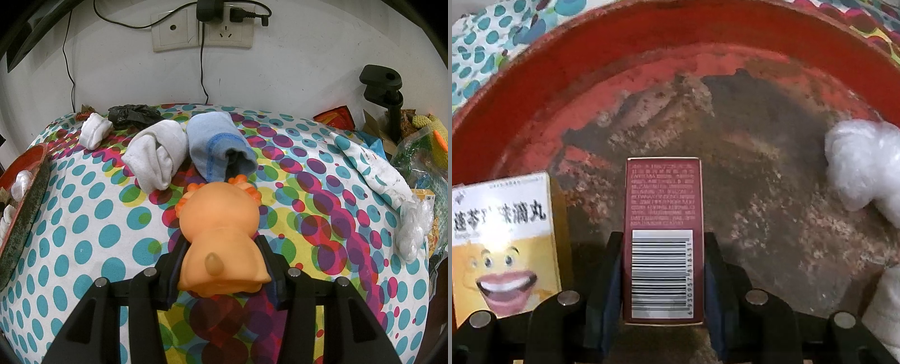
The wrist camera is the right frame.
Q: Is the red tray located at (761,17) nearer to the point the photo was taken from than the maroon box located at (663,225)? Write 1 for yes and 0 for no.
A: 0
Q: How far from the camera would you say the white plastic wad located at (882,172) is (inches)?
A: 4.8 inches
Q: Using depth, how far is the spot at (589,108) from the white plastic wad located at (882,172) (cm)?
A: 16.1 centimeters
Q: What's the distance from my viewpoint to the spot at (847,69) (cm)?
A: 16.8 centimeters
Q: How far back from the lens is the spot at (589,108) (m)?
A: 0.160 meters
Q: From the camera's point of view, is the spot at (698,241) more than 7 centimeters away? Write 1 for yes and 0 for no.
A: 1
